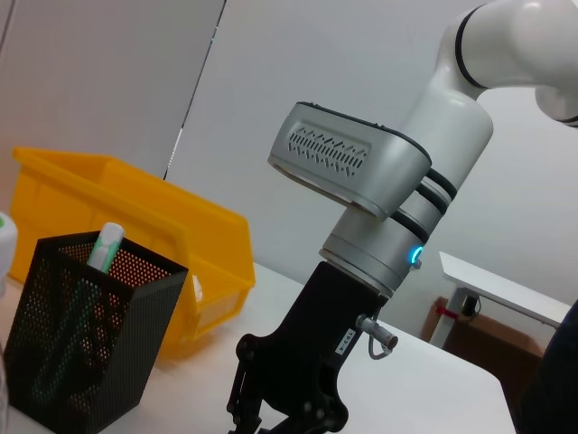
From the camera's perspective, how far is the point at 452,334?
7.930 feet

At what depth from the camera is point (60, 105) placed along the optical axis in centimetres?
61.6

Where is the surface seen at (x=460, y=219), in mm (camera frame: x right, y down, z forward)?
(877, -1, 2739)

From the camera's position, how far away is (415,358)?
740 mm

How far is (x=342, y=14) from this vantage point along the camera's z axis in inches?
33.62

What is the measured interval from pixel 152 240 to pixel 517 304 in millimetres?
1808

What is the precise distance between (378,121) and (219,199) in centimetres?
29.5

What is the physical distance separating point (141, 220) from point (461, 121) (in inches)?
10.39

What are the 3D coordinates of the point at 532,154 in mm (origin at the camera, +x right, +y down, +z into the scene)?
(1184, -310, 2639)

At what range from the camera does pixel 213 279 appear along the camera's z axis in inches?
22.85

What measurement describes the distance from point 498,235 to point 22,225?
2.56 meters

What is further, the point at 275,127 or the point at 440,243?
the point at 440,243

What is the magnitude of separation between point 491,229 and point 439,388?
87.43 inches

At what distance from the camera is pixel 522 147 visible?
2.64 metres

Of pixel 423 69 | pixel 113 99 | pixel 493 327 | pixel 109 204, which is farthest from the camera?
pixel 493 327

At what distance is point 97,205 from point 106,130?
0.28 m

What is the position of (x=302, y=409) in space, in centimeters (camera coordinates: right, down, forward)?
(1.3, 12.1, 35.4)

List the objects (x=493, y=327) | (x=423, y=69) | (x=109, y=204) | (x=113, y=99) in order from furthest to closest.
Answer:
(x=493, y=327)
(x=423, y=69)
(x=113, y=99)
(x=109, y=204)

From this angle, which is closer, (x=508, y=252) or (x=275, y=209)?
(x=275, y=209)

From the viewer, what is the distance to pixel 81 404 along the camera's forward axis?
1.107 feet

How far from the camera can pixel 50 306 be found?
33.6 cm

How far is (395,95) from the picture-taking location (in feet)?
2.78

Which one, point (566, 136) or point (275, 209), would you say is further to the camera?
point (566, 136)
